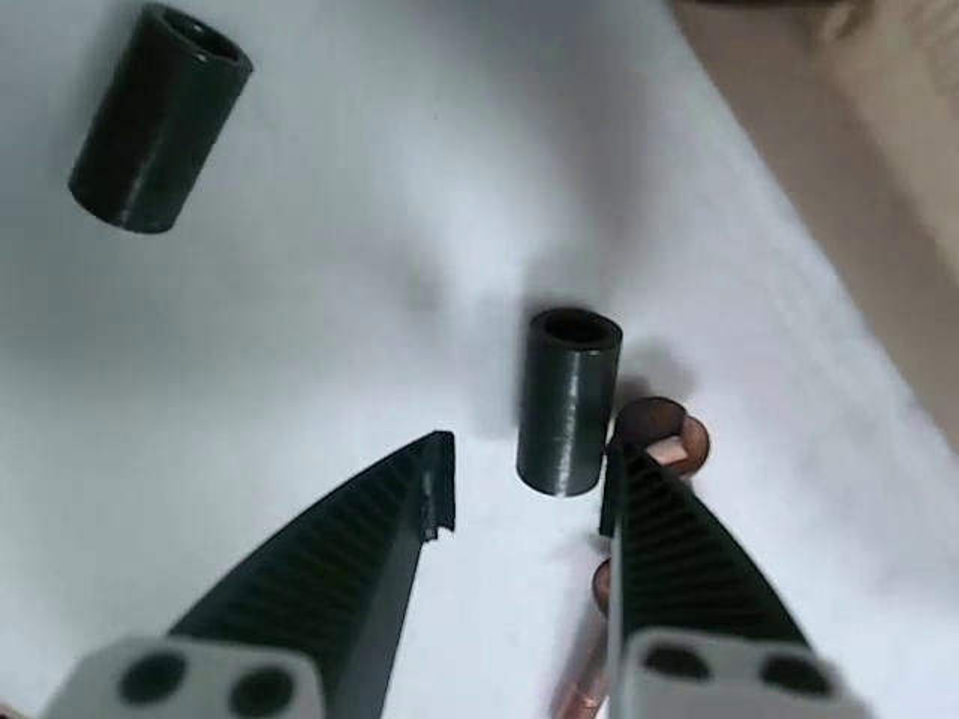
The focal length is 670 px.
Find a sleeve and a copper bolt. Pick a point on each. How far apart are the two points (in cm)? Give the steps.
Sleeve: at (571, 402), depth ≈ 11.8 cm
Copper bolt: at (660, 433), depth ≈ 13.2 cm
Offset across the image ≈ 2.0 cm
Depth offset = 13.2 - 11.8 = 1.4 cm
Total distance = √(offset across the image² + depth offset²) = √(2.0² + 1.4²) = 2.4 cm
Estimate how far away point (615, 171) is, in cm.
11.5
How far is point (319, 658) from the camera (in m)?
0.081
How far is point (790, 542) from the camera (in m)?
0.151
